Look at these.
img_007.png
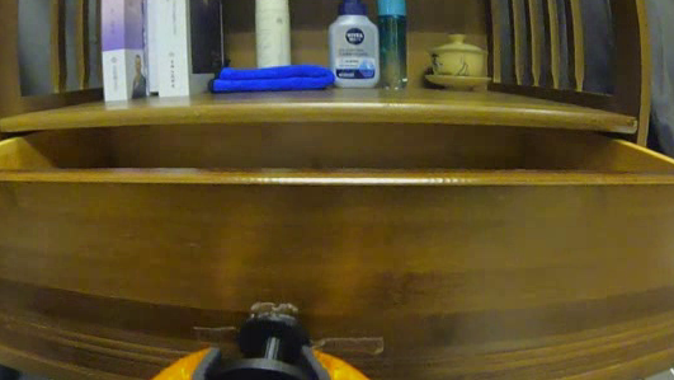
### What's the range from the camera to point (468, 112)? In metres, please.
About 0.270 m.

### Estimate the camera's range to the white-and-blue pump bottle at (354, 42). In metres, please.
About 0.472 m from the camera.

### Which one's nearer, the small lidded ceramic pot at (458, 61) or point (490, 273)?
Should be point (490, 273).

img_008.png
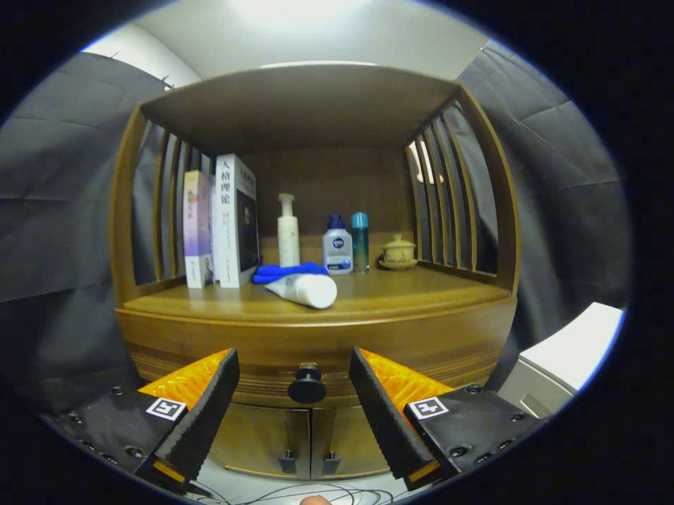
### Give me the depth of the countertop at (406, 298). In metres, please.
That's 0.271 m.

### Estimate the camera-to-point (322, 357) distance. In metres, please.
The camera is 0.217 m from point (322, 357).

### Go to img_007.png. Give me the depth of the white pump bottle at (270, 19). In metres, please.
The camera is 0.468 m from the white pump bottle at (270, 19).

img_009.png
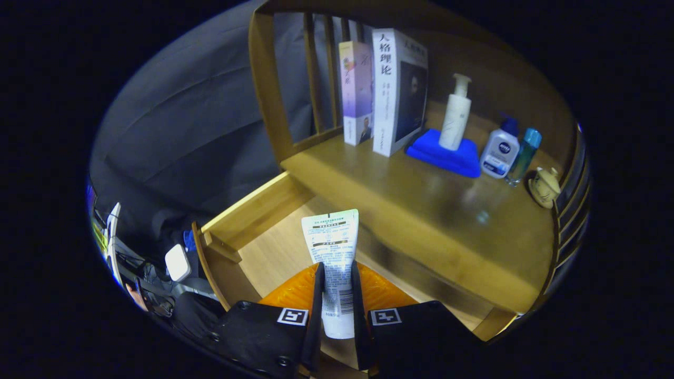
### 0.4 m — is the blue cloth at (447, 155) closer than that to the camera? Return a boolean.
true

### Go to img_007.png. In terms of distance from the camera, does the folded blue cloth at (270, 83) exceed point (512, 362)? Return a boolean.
true

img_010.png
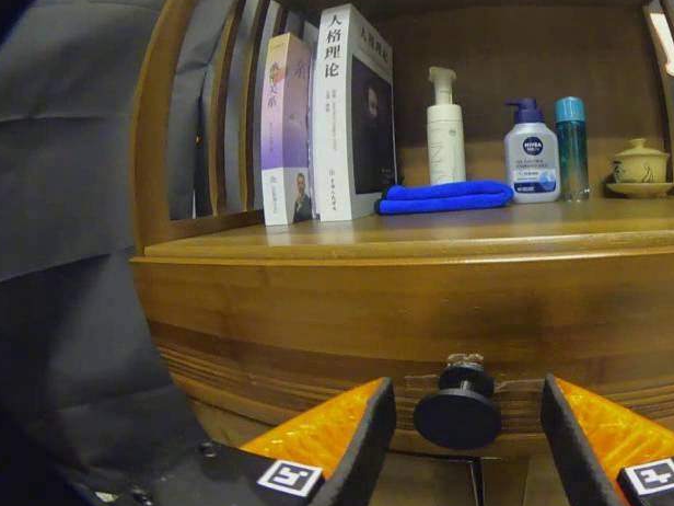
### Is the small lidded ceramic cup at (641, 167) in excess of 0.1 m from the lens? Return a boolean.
true

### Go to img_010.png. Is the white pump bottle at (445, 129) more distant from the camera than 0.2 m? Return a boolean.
true

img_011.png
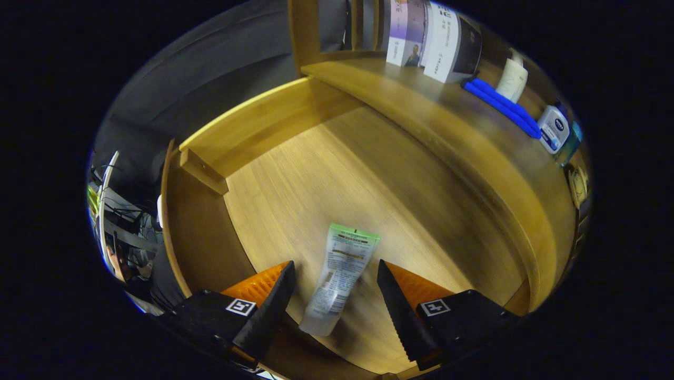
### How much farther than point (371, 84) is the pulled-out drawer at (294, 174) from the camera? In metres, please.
Close to 0.078 m.

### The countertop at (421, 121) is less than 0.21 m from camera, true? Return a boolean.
true

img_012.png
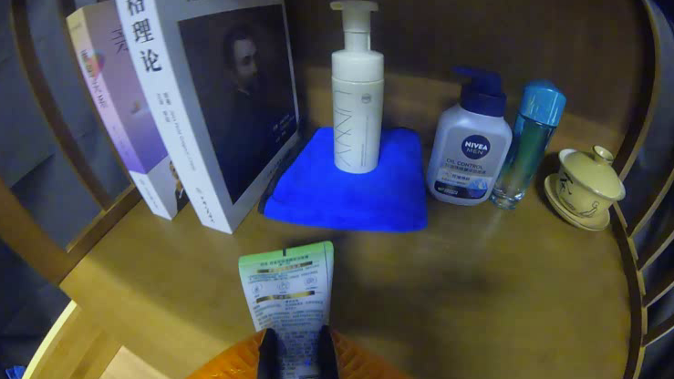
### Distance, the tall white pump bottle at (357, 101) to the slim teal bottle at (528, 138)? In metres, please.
0.143 m

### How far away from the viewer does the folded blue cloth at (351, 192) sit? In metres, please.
Around 0.246 m.

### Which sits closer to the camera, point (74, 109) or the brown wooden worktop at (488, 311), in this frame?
The brown wooden worktop at (488, 311) is in front.

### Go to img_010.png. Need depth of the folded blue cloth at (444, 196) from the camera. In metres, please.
Maybe 0.334 m.

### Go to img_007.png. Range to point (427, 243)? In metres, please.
Roughly 0.153 m.

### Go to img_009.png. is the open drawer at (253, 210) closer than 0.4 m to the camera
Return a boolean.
true

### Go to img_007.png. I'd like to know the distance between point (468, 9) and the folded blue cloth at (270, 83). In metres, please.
approx 0.351 m

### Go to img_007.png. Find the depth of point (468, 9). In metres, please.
Roughly 0.555 m from the viewpoint.

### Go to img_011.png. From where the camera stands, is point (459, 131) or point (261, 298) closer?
It's point (261, 298).

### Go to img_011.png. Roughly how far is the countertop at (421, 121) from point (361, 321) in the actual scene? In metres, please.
Approximately 0.225 m.

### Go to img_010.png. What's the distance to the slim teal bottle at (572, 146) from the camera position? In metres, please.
Around 0.316 m.

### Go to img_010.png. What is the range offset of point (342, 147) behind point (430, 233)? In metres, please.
Depth difference is 0.138 m.

